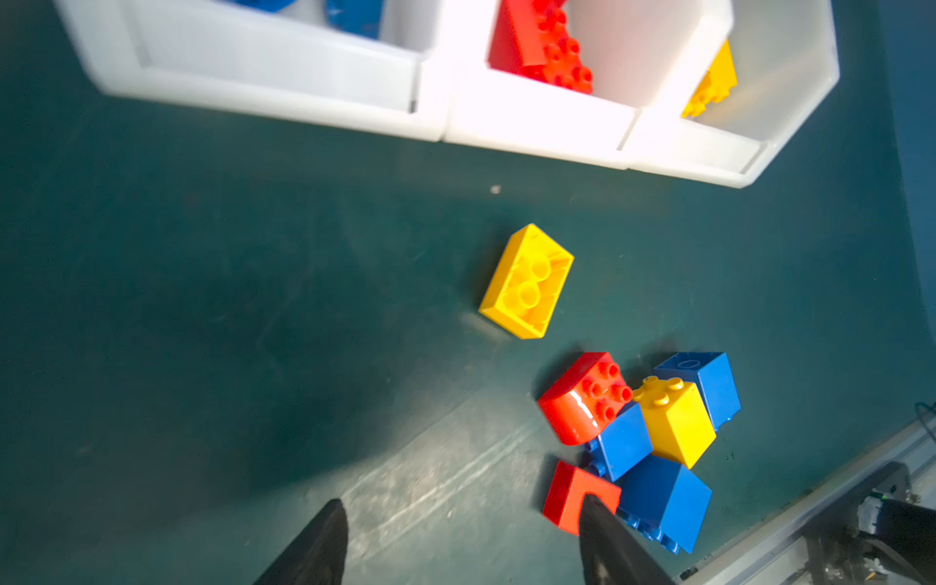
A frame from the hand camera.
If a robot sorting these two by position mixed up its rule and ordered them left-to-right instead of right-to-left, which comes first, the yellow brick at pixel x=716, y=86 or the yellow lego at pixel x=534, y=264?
the yellow lego
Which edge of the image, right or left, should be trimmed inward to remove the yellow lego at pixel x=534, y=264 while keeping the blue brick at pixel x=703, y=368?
left
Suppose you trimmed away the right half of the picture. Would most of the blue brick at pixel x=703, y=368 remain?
no
